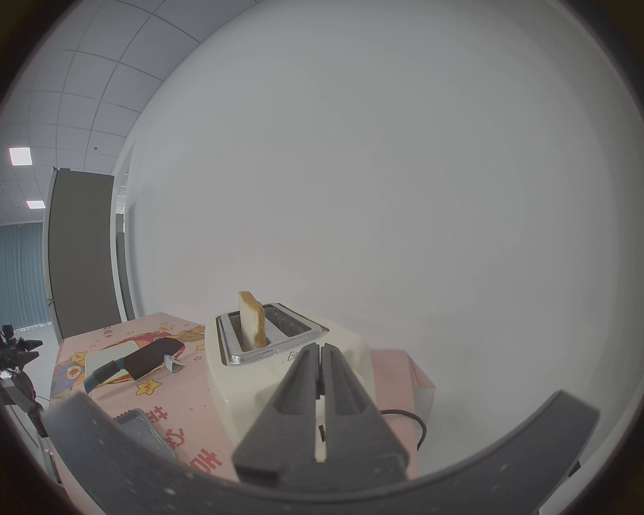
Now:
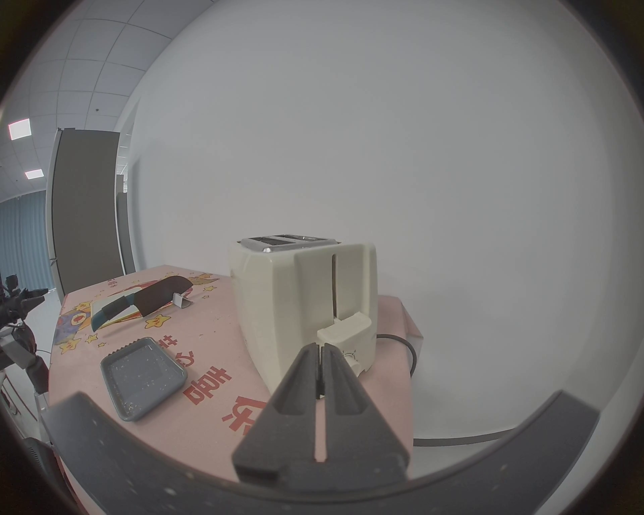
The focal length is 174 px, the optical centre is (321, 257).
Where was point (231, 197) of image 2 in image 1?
[219, 250]
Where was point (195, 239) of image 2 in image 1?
[188, 290]
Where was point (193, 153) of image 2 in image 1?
[181, 202]
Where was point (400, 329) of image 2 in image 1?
[407, 392]
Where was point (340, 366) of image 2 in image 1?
on the gripper
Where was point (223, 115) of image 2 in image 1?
[207, 162]
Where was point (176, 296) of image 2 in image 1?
[167, 358]
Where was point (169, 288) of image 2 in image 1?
[159, 351]
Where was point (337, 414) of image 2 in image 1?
on the gripper
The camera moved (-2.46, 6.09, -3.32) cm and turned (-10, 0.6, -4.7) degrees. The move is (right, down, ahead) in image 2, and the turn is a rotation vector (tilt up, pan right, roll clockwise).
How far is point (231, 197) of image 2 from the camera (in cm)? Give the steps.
Match in image 1: (219, 250)
Lens distortion: too large to triangulate
Depth by eye ~ 52.5 cm
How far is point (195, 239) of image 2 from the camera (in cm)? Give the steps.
Match in image 1: (188, 290)
Lens distortion: too large to triangulate
Depth by eye ~ 65.2 cm
